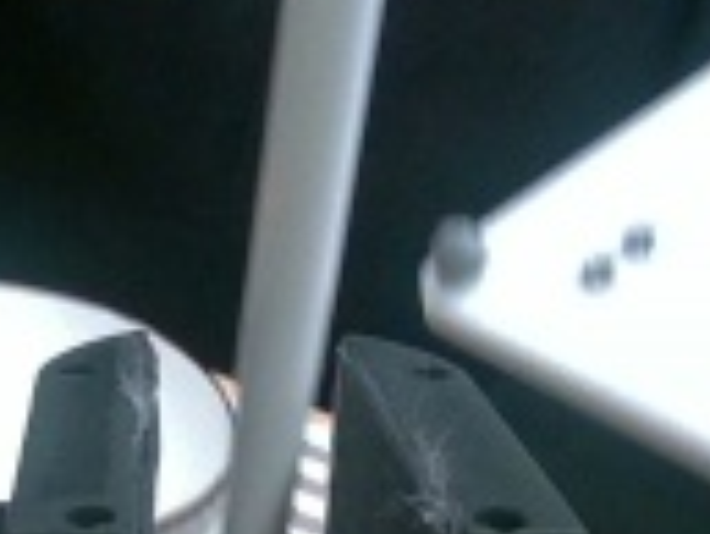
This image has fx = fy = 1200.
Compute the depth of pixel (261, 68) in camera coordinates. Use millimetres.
1248 millimetres, roughly.
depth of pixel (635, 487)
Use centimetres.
Around 16.1 centimetres.
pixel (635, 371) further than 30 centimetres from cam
no
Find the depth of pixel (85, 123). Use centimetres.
Close to 130.7 centimetres.
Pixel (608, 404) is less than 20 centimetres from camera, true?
yes
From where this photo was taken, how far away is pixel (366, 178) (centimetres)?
126.5 centimetres.
